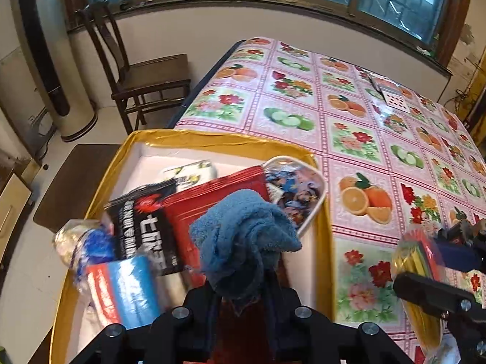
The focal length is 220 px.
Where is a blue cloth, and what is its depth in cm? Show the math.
Location: (240, 237)
Endpoints: (206, 277), (282, 210)
Apparent span = √((282 - 206)² + (277 - 210)²) = 101 px
Actual span ≈ 4.8 cm
Depth = focal length · actual span / apparent span = 220 · 4.8 / 101 = 10.5 cm
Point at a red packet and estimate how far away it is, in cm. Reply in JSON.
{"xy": [186, 206], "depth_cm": 16.5}
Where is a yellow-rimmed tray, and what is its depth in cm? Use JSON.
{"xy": [224, 144], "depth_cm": 25.9}
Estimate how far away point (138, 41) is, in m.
1.084
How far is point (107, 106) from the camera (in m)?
1.604
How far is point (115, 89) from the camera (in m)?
0.857
